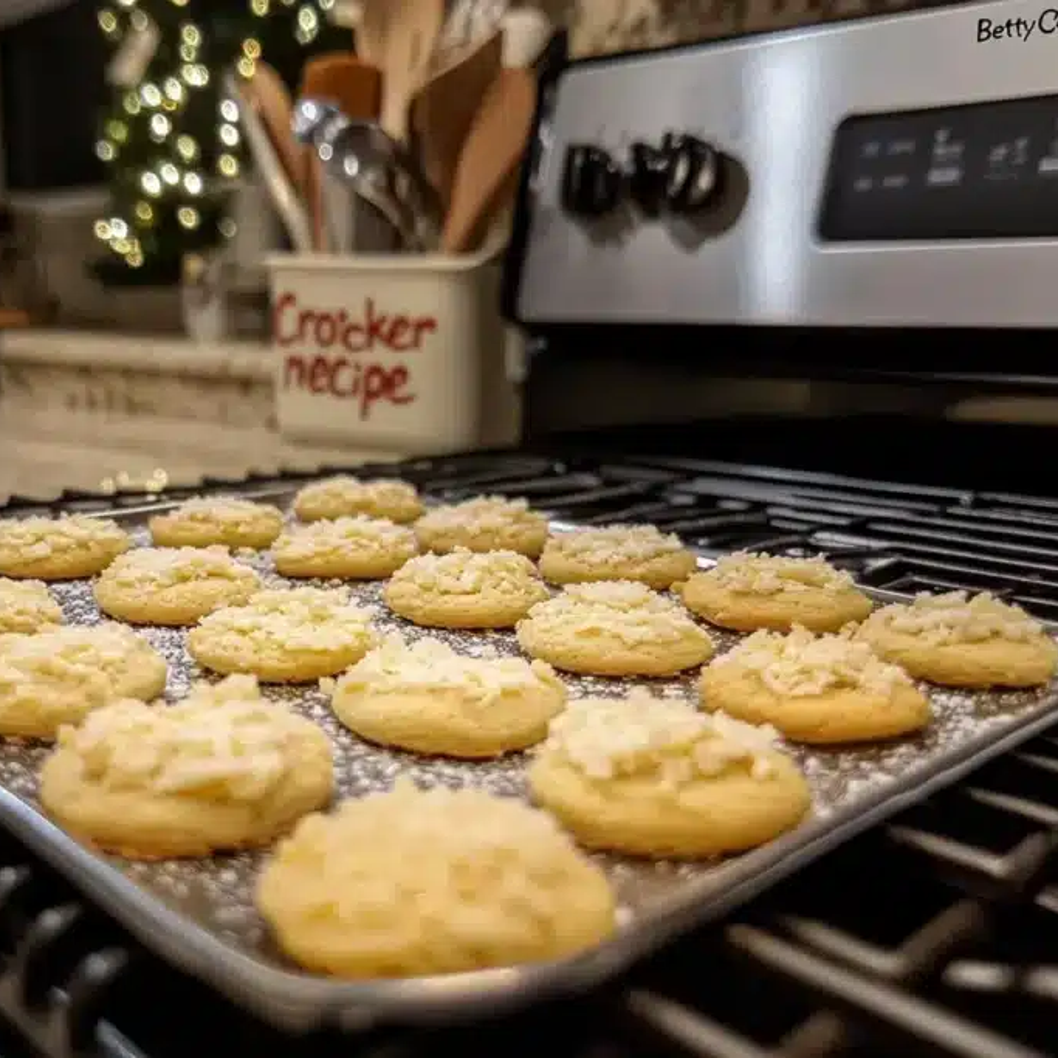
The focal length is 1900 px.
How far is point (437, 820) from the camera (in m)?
0.568
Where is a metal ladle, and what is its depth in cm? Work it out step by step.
Pixel: (370, 171)
Opposite edges: (299, 103), (439, 236)
Size in the image = √((439 - 299)² + (236 - 103)²) = 193 px
Real size ≈ 12.2 cm
Distance from the camera = focal length × real size / size in the image = 1900 × 12.2 / 193 = 120.1 cm
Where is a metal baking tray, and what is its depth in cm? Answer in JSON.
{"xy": [214, 885], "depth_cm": 59.2}
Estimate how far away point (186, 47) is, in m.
1.658
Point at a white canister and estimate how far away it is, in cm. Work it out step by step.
Pixel: (388, 349)
Opposite edges: (271, 335), (502, 366)
Size in the image = √((502 - 271)² + (366 - 335)²) = 233 px
Real size ≈ 14.9 cm
Distance from the camera = focal length × real size / size in the image = 1900 × 14.9 / 233 = 121.5 cm
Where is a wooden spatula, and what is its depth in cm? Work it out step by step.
Pixel: (352, 104)
Opposite edges: (316, 248), (347, 53)
Size in the image = √((347 - 316)² + (248 - 53)²) = 197 px
Real size ≈ 12.7 cm
Distance from the camera = focal length × real size / size in the image = 1900 × 12.7 / 197 = 122.5 cm
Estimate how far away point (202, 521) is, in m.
0.953
